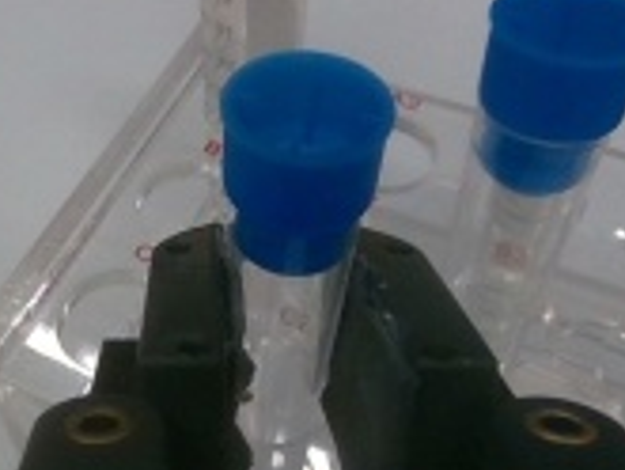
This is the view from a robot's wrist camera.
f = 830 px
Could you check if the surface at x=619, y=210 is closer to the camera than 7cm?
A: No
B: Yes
A
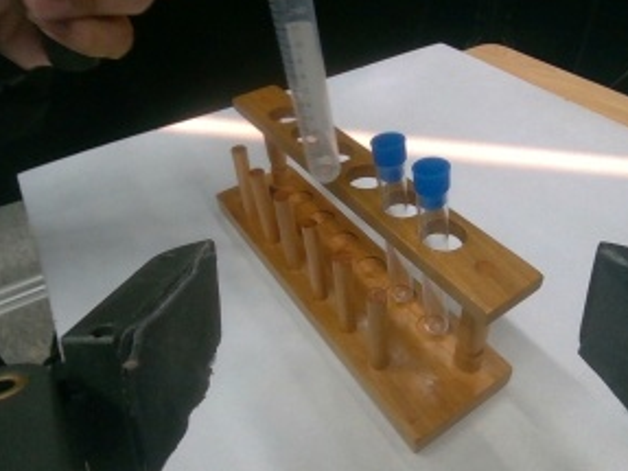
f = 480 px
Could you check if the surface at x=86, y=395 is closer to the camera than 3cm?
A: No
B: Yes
A
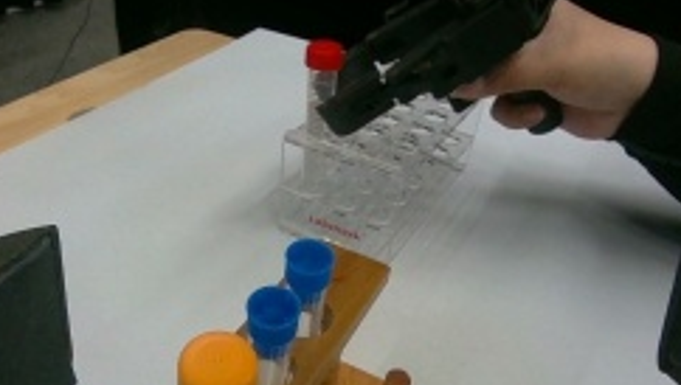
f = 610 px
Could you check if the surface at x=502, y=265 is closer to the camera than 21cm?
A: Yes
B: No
B
